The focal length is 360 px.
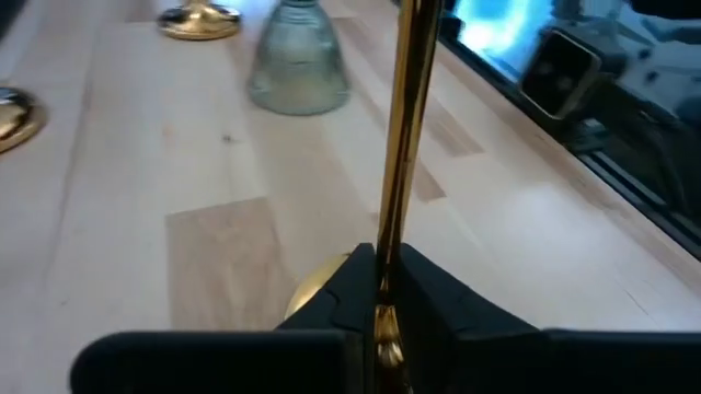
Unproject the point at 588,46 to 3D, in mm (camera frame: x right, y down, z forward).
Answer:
(140, -92, 209)

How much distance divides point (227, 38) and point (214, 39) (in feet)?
0.036

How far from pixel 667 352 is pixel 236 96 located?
25.3cm

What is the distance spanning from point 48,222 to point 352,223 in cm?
13.9

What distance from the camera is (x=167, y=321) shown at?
134 mm

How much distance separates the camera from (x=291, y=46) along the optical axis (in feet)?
0.731

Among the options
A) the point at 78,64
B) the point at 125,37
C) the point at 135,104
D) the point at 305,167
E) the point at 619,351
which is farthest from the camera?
the point at 125,37

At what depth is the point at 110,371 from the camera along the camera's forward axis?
0.118 ft

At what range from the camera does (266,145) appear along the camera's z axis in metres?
0.212

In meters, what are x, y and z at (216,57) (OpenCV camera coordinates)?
(-0.109, -0.115, 0.281)

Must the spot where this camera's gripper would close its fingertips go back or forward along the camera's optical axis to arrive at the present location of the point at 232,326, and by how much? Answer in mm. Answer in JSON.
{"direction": "forward", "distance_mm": 26}

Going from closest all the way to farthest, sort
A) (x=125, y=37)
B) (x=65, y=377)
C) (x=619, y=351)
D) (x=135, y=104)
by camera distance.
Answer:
1. (x=619, y=351)
2. (x=65, y=377)
3. (x=135, y=104)
4. (x=125, y=37)

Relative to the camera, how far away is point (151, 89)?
9.52 inches

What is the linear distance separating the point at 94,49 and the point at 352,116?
0.698ft

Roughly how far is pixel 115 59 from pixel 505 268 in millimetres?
304

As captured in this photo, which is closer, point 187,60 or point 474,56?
point 187,60

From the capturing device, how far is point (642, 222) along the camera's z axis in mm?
192

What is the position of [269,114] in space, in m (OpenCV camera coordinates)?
(-0.055, -0.057, 0.233)

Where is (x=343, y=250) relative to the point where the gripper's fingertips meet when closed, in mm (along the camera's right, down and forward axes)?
(-15, 3, 54)

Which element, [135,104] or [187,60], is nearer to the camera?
[135,104]

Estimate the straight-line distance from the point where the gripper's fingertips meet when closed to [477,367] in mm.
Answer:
60

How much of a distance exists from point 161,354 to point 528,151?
0.240 m

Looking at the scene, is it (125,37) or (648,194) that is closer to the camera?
(648,194)

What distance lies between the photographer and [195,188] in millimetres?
182

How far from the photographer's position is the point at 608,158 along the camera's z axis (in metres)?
0.228

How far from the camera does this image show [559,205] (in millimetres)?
196

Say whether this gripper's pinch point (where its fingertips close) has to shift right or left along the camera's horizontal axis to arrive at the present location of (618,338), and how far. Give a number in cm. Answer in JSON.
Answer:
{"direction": "right", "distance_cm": 1.6}
